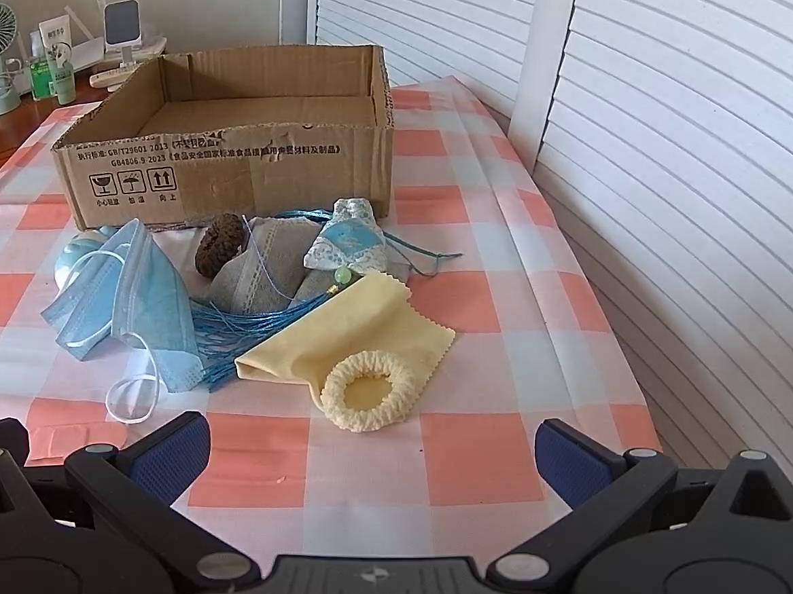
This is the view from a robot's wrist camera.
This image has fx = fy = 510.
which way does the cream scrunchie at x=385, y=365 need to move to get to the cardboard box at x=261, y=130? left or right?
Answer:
left
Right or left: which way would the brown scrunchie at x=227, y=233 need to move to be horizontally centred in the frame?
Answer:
right
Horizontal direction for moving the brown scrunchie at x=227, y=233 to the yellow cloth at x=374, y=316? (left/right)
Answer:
right
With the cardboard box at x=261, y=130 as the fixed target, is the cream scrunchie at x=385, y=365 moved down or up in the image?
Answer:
up
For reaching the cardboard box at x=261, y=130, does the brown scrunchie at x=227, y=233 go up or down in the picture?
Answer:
up
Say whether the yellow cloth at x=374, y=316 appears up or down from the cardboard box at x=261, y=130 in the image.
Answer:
down
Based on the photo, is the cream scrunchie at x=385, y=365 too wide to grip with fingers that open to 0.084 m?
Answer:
nope
